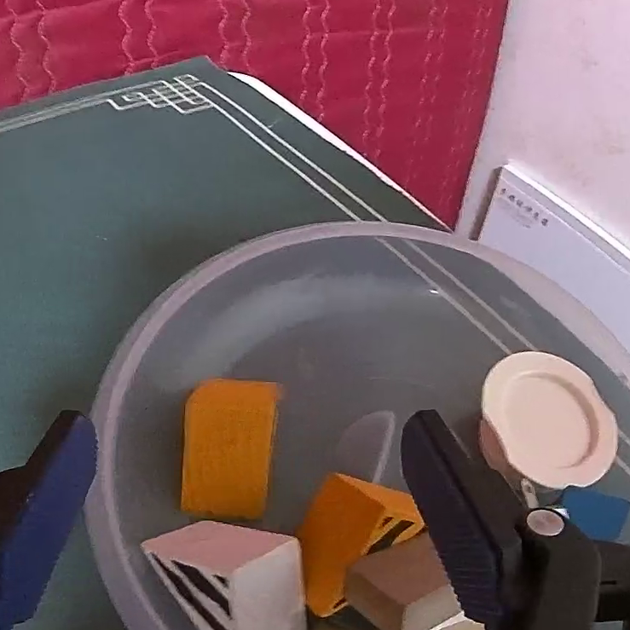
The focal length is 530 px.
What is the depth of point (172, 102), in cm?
40.7
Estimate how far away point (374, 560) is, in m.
0.131
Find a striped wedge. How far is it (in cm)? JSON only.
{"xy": [233, 592], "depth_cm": 12.1}
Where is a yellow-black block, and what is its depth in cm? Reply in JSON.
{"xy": [352, 536], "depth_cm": 14.0}
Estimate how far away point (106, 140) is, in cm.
36.1
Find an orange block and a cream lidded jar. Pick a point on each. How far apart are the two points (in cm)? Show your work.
Orange block: at (228, 446), depth ≈ 16.8 cm
Cream lidded jar: at (546, 420), depth ≈ 18.2 cm
Difference across the image ≈ 12.7 cm
Depth difference = 18.2 - 16.8 = 1.4 cm
Total distance = √(difference across the image² + depth difference²) = √(12.7² + 1.4²) = 12.8 cm
